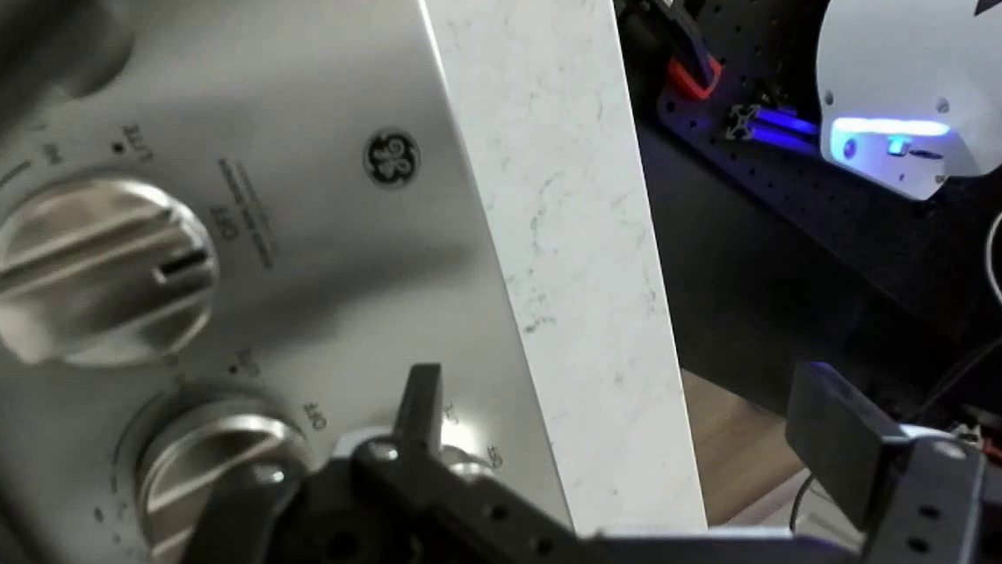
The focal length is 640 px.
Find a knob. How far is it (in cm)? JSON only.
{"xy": [103, 262], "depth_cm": 12.2}
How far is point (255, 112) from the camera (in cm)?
16.2
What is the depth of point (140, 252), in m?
0.124
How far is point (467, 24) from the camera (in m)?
0.192
